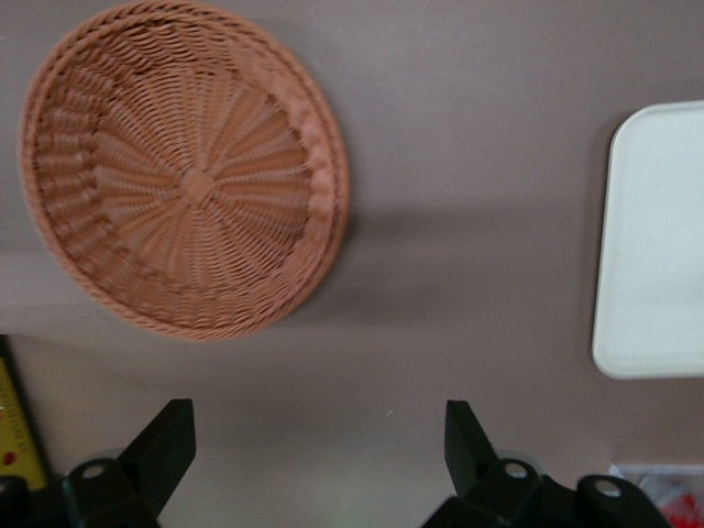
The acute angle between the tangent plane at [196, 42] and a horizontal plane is 59°.
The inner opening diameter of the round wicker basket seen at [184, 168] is 10.8 inches.
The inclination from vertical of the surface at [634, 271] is 90°.
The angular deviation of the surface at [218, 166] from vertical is 89°.
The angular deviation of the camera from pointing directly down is 18°.
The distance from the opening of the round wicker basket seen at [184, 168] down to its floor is 1.8 inches.
